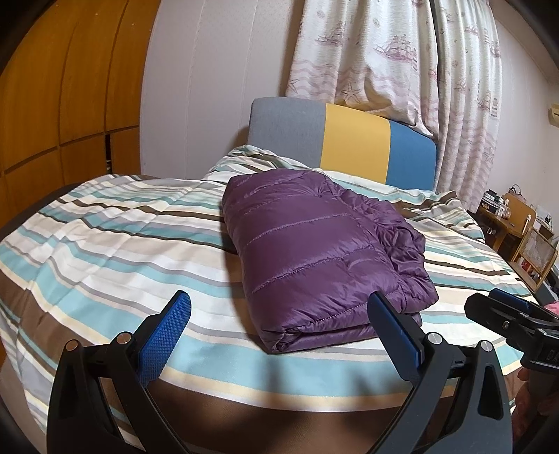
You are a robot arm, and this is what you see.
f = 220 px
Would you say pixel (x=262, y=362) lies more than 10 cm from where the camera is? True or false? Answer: true
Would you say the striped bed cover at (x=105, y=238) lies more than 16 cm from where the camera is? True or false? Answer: true
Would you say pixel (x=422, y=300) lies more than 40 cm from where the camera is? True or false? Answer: false
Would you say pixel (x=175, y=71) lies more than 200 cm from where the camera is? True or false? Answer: false
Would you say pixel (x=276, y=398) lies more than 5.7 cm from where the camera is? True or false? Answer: true
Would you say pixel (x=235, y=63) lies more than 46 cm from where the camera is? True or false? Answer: true
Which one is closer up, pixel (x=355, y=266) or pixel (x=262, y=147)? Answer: pixel (x=355, y=266)
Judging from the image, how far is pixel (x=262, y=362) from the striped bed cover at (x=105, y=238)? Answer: ~33.8 cm
